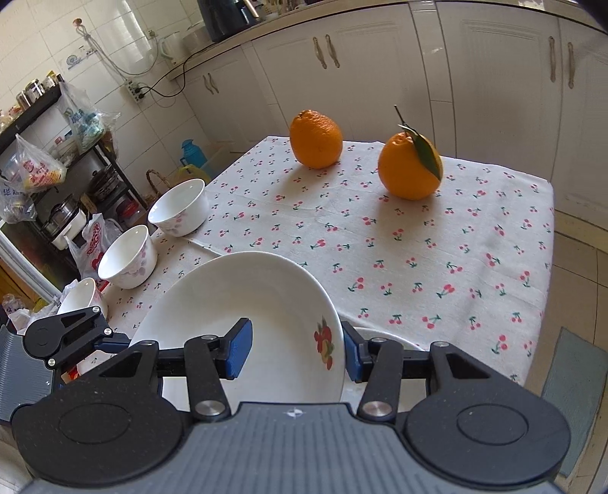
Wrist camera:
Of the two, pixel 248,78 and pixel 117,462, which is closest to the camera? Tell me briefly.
Pixel 117,462, I think.
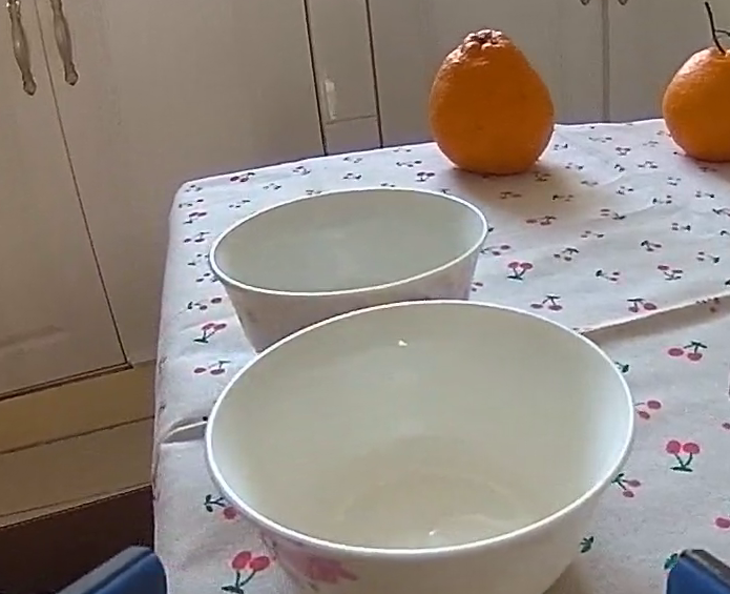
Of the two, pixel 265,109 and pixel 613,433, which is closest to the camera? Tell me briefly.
Pixel 613,433, I think.
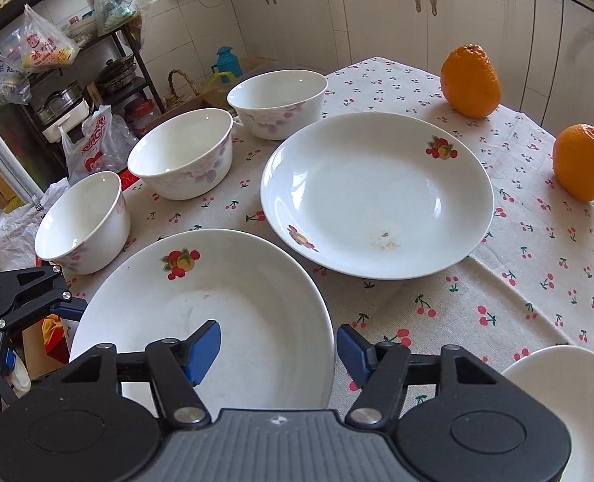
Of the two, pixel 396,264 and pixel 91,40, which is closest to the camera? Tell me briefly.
Pixel 396,264, I think.
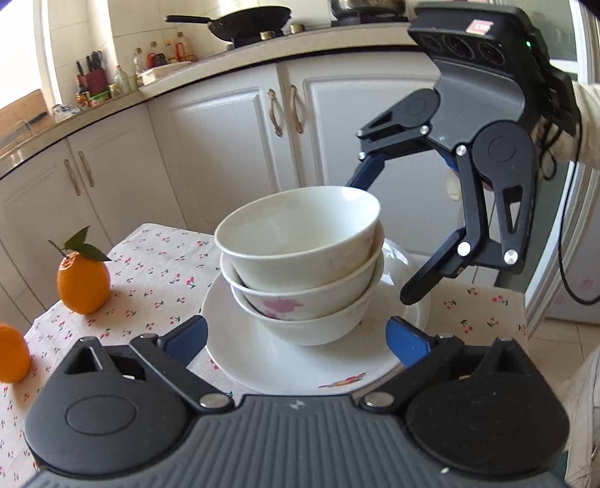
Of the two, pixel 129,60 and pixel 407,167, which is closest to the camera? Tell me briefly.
Pixel 407,167, I think.
